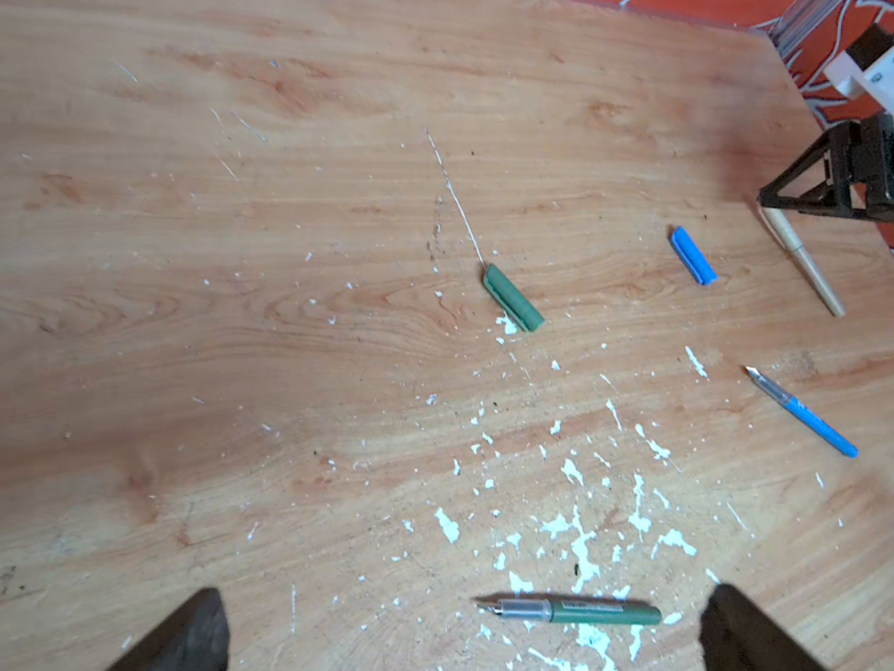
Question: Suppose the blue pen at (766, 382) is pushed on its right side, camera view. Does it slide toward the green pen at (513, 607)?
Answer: yes

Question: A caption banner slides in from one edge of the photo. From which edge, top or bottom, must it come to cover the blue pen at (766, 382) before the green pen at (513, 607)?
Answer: top

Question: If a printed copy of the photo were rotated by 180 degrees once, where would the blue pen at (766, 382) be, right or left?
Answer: left

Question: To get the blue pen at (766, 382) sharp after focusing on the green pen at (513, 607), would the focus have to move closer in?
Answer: no

